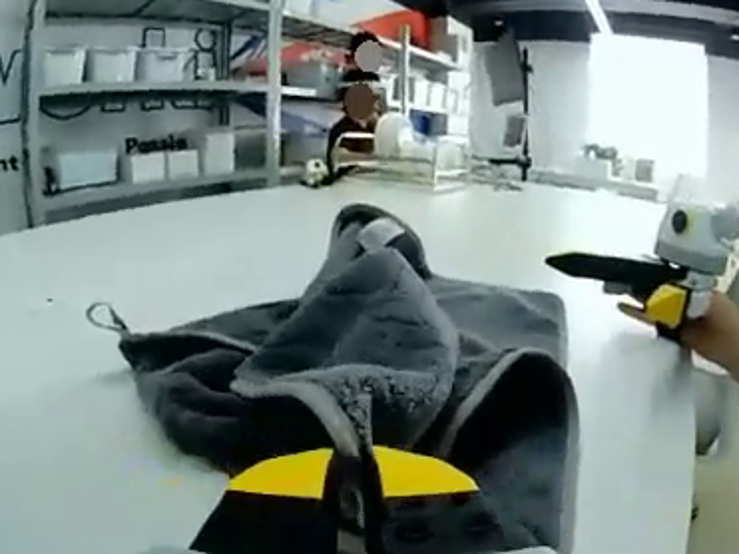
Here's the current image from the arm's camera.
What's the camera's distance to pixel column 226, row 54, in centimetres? It's roughly 276.6 centimetres from the lens.
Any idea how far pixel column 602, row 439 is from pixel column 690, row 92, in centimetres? It comes to 596.4 centimetres.
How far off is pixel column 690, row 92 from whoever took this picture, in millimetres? 3887 millimetres from the camera.
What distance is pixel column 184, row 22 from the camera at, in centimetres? Around 243.6 centimetres.
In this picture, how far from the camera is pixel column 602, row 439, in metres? Looks like 0.228 metres.
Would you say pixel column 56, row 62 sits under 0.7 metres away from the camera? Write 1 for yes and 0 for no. 0
